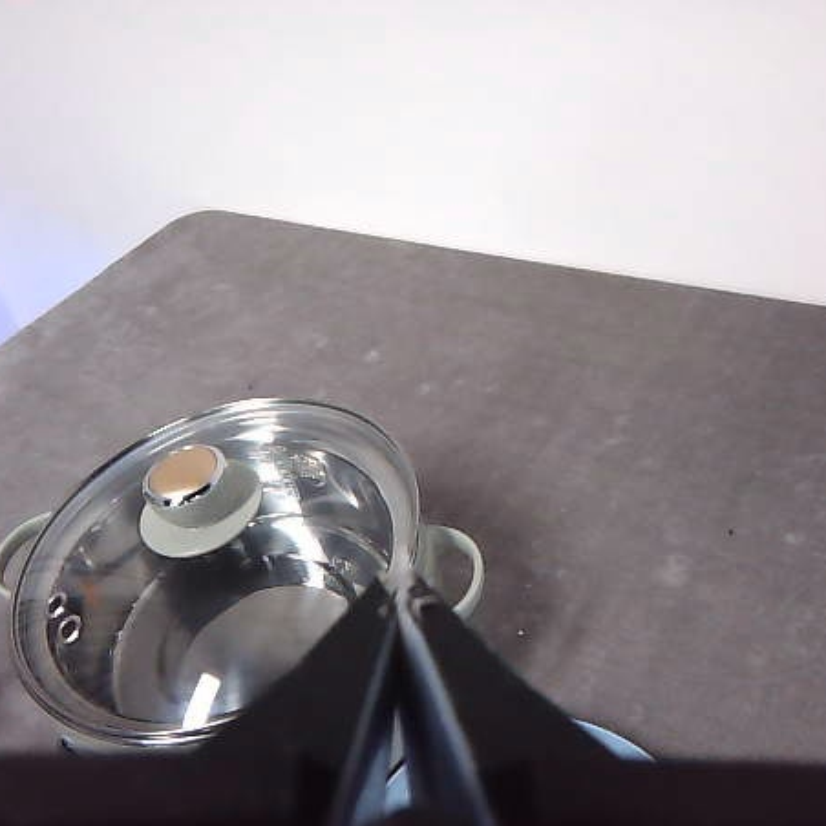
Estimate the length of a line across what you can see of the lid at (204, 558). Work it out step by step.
Real size: about 23.6 cm
Edges: (40, 702), (365, 420)
Size in the image = sqrt((365 - 40)^2 + (702 - 420)^2) = 430 px
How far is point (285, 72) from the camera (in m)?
0.895
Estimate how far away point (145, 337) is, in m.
0.900
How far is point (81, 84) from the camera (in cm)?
108.1
